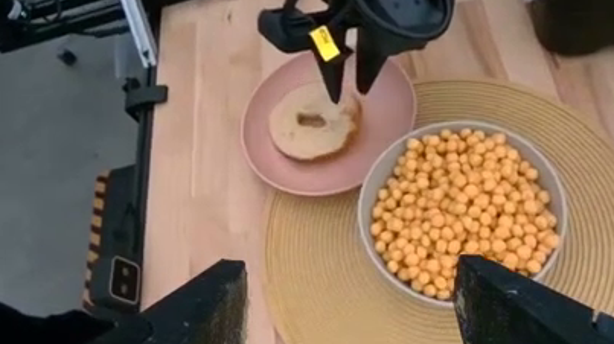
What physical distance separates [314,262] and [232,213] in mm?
114

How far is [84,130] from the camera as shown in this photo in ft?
6.060

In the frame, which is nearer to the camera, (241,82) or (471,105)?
(471,105)

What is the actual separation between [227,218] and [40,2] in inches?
20.36

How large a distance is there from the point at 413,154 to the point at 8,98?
2.093 metres

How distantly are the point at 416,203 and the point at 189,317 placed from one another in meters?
0.382

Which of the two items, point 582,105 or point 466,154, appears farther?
point 582,105

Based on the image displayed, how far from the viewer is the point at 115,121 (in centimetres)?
182.7

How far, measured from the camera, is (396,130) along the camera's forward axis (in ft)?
1.772

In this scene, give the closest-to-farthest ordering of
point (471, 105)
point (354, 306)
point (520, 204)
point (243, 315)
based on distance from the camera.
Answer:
point (243, 315) → point (520, 204) → point (354, 306) → point (471, 105)

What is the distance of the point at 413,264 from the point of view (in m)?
0.407

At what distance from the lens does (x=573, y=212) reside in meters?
0.456

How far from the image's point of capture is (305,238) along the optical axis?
0.512 m

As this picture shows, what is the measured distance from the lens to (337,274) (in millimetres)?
485

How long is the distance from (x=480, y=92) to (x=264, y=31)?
0.253 meters

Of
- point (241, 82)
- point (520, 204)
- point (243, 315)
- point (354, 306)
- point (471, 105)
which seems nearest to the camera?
point (243, 315)

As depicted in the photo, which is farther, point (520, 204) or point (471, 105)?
point (471, 105)

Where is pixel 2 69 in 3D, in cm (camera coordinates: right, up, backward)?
(-131.7, 44.4, -213.9)

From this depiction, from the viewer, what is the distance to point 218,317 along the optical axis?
3.15 inches

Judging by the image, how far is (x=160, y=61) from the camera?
690 mm

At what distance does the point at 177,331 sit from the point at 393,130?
1.610 feet

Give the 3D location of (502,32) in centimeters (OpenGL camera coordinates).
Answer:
(22.3, 15.9, -56.7)

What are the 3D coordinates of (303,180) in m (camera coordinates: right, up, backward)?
(-0.003, -0.009, -0.540)
